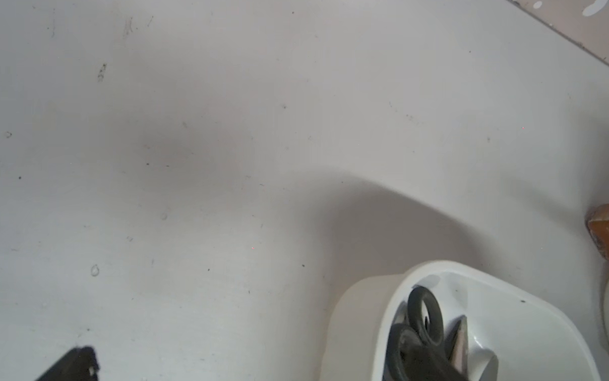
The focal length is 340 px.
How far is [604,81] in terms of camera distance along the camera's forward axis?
465 millimetres

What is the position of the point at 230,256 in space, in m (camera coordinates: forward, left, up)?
(0.209, 0.048, -0.038)

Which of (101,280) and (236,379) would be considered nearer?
(101,280)

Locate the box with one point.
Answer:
[365, 307]

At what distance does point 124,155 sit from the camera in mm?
188

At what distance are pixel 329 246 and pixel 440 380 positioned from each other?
0.512 feet

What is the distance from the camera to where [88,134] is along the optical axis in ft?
0.591

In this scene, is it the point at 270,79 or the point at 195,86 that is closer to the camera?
the point at 195,86

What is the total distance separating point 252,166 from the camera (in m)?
0.226

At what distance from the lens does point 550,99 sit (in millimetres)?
404

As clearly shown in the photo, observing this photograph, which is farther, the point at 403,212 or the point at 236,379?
the point at 403,212

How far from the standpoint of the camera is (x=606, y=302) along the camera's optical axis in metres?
0.374

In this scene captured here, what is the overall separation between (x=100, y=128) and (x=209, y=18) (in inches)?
4.26

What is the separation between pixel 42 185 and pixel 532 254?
15.23 inches

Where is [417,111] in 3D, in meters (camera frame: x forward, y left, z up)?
(0.308, -0.095, 0.065)

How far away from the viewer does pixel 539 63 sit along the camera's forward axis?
16.12 inches

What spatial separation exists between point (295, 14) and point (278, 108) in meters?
0.081

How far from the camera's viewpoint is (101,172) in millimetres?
180
